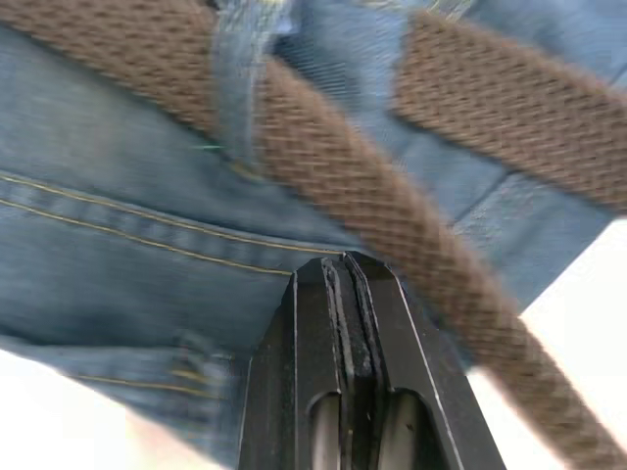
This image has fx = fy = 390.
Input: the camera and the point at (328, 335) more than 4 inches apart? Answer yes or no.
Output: no
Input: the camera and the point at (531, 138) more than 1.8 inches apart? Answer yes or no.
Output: yes
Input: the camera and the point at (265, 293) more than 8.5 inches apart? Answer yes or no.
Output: no
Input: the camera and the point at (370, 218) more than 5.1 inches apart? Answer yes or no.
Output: no
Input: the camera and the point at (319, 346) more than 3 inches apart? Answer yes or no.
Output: no
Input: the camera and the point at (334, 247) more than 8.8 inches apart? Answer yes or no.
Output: no
